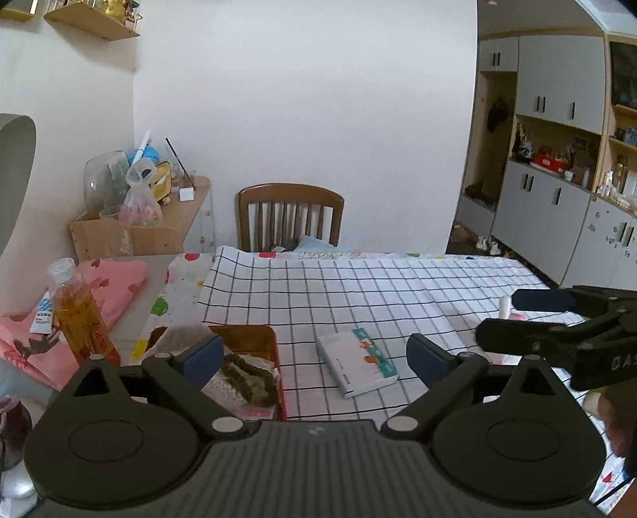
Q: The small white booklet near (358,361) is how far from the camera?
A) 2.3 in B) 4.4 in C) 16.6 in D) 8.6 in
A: C
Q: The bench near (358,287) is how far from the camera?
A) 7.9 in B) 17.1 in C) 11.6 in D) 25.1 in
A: D
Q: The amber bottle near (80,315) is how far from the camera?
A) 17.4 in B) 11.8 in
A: B
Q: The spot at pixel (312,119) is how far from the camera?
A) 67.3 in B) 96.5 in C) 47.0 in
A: C
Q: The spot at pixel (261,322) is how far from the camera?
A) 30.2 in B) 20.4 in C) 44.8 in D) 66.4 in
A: B
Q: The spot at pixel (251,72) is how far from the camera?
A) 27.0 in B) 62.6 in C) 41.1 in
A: C
